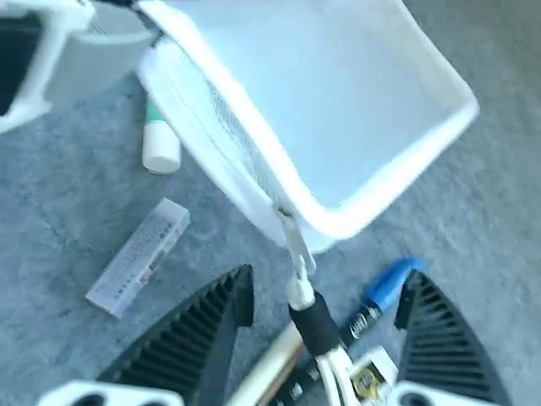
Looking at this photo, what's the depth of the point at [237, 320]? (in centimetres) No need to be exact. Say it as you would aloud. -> Twelve centimetres.
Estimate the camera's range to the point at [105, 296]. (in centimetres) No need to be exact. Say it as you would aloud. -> Eighteen centimetres.
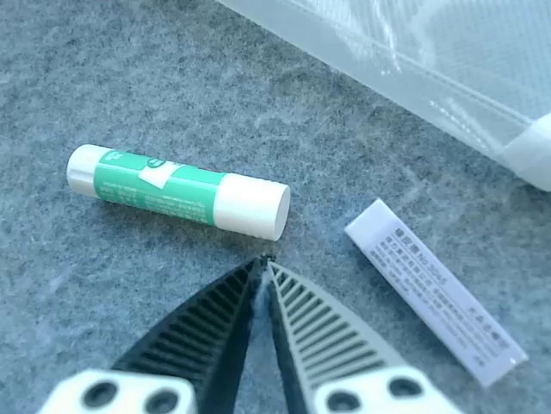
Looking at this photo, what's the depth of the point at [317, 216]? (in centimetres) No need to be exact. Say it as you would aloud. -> Fifteen centimetres.
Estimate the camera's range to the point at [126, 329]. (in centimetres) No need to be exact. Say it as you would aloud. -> Sixteen centimetres.
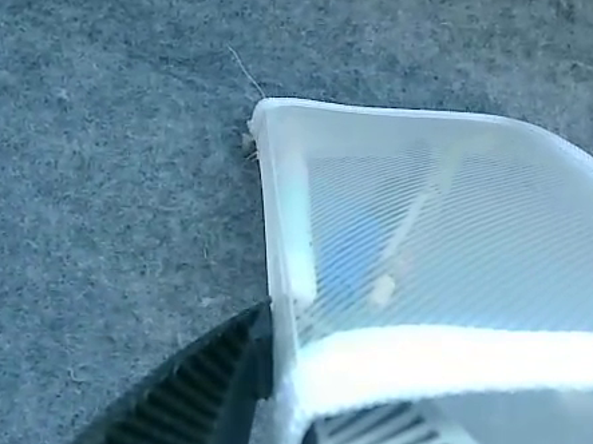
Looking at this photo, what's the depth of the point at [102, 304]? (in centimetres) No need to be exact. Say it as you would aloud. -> Twenty-nine centimetres.
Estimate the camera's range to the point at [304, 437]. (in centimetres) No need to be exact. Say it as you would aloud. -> Ten centimetres.
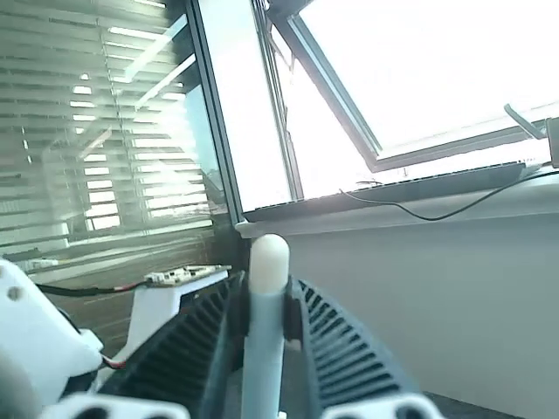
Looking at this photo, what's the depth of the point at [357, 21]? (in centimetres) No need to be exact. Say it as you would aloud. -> Ninety centimetres.
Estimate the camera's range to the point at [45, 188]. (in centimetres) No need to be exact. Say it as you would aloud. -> Sixty-four centimetres.
